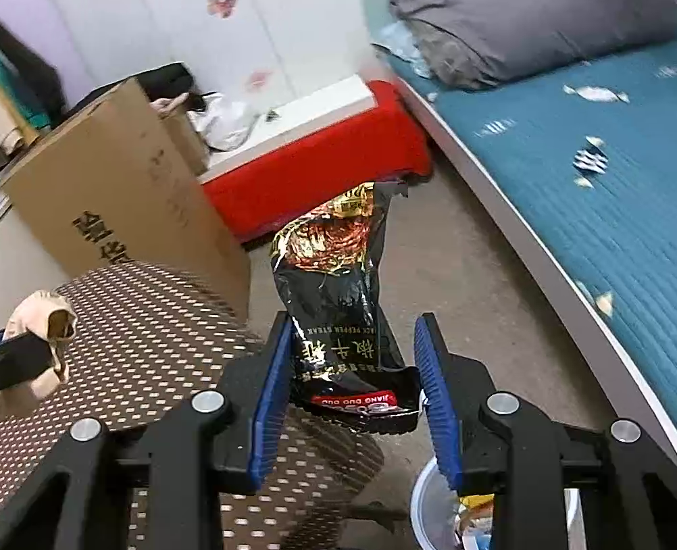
<question>In this picture, how far from the camera is the spot at column 293, row 110?</question>
<answer>Around 149.3 cm.</answer>
<question>Let me know whether the glossy black foil snack wrapper at column 338, row 305 is farther from the camera than 30 cm.</question>
<answer>Nope.</answer>
<question>Along the viewing direction, how far away is the spot at column 196, row 163?</question>
<answer>Around 140.2 cm.</answer>
<question>Report the point-to-point distance between the spot at column 191, row 311 and the glossy black foil snack wrapper at column 338, row 305.</question>
<answer>Around 26.8 cm.</answer>
